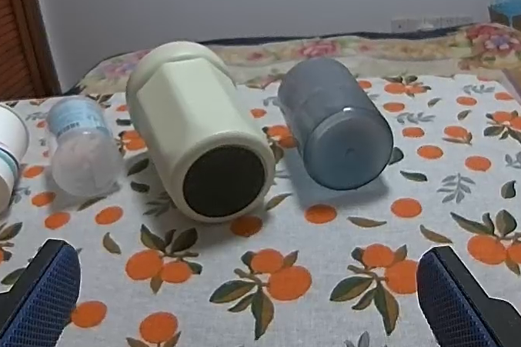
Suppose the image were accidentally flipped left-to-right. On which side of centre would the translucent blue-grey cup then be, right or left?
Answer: left
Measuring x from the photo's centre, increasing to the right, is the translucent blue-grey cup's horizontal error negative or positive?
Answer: positive
